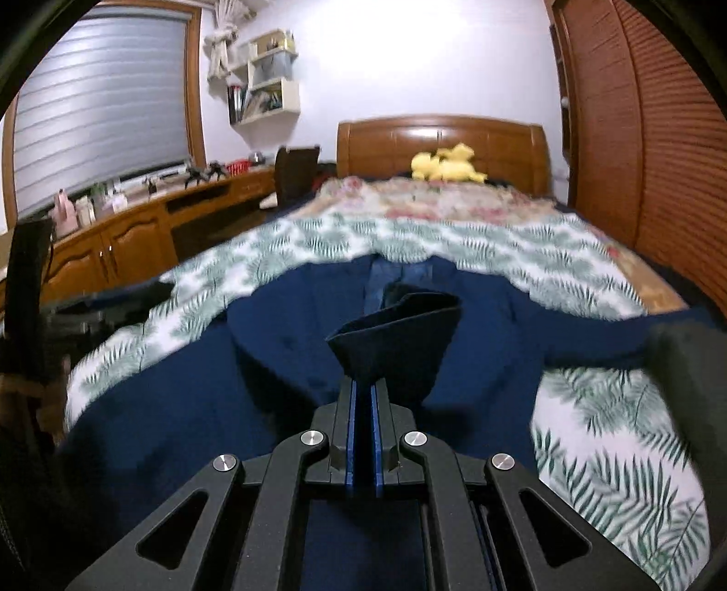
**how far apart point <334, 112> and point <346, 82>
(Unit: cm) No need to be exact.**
approx. 25 cm

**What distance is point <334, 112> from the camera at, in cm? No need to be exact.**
approx. 178 cm

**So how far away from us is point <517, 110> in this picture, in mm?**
approx. 1393 mm

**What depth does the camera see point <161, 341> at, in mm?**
approx. 377 mm

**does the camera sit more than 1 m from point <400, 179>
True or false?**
true

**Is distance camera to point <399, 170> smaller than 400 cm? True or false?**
true

